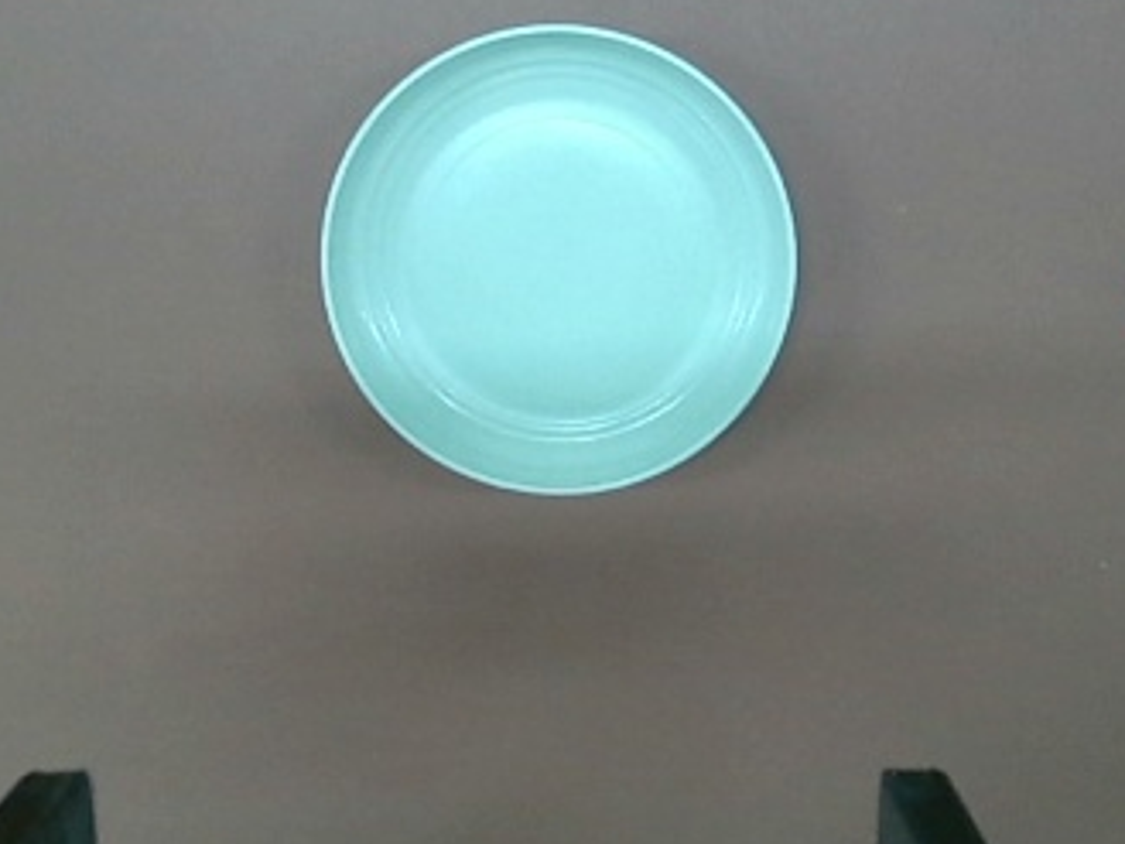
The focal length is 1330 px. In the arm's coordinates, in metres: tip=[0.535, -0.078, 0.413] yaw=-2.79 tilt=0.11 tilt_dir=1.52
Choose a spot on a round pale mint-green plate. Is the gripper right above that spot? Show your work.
Round pale mint-green plate: at (559, 257)
Spot straight below the gripper: (592, 260)
Offset right in the picture ≈ -0.015 m
Offset up in the picture ≈ 0.001 m
Picture right, in the arm's axes = (cos(yaw), sin(yaw)) = (cos(-2.79), sin(-2.79)) = (-0.939, -0.344)
Picture up, in the arm's axes = (-sin(yaw), cos(yaw)) = (0.344, -0.939)
Move = offset right × picture right + offset up × picture up = -0.015 × (-0.939, -0.344) + 0.001 × (0.344, -0.939) = (0.014, 0.004) m
Target = tip + move = (0.535, -0.078) + (0.014, 0.004) = (0.549, -0.074) m
Length of the move = √(0.014² + 0.004²) = 0.015 m
Lined up (within 0.02 m)? 0.015 < 0.02, so yes
